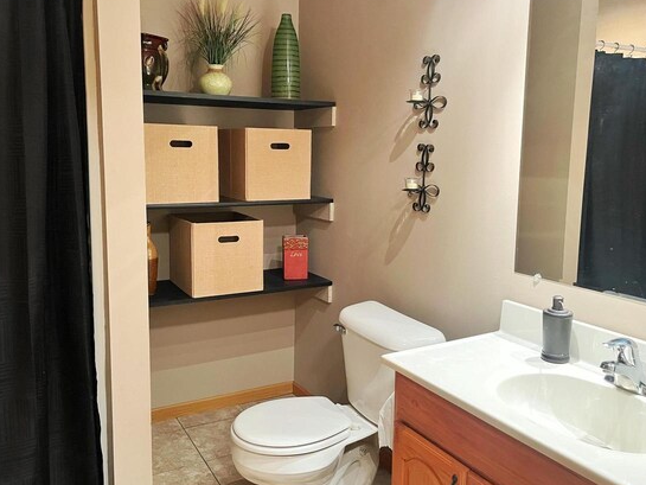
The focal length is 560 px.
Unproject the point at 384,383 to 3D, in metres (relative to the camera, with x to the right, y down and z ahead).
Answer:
(0.23, 0.53, 2.11)

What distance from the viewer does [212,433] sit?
9.57 feet

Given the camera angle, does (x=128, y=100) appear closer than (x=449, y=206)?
Yes

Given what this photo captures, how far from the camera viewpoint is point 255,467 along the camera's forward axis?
197cm

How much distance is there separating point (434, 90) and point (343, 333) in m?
1.05

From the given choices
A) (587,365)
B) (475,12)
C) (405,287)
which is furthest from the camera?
(405,287)

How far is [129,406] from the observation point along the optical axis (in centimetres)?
183

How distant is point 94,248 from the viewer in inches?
70.8

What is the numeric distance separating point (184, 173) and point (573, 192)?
1613 mm

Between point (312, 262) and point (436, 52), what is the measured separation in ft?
4.54

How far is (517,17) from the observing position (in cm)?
182

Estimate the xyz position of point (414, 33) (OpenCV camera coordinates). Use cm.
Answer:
(37, -85, 226)

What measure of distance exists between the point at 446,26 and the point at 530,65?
1.45ft

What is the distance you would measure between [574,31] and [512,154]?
41 centimetres

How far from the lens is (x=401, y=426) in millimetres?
1671

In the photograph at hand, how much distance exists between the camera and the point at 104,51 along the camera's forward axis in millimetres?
1651

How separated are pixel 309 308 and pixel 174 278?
794 millimetres

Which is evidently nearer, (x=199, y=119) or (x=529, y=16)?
(x=529, y=16)

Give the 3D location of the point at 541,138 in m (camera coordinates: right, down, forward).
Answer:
(0.70, -0.33, 1.79)

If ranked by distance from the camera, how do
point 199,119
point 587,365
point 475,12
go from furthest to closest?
point 199,119 > point 475,12 > point 587,365

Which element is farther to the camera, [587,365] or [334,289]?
[334,289]

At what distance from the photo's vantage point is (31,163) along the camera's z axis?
1.60m

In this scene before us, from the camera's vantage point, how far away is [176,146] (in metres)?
2.49
